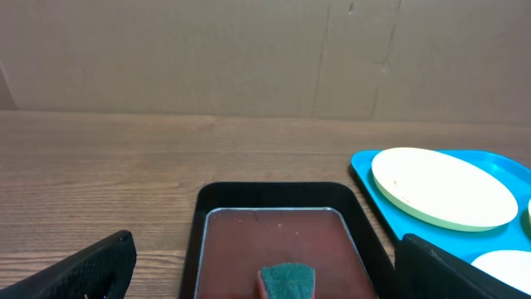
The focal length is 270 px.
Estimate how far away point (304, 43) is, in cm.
56.0
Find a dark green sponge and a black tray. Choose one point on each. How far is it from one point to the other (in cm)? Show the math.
Dark green sponge: at (288, 278), depth ~ 23.7 cm
Black tray: at (221, 194), depth ~ 33.5 cm
Gap in the image plane ~ 9.5 cm
Depth gap = 33.5 - 23.7 = 9.8 cm
Distance = sqrt(gap in the image plane**2 + depth gap**2) = sqrt(9.5**2 + 9.8**2) = 13.6 cm
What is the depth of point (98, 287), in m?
0.08
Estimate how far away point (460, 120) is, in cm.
66.5
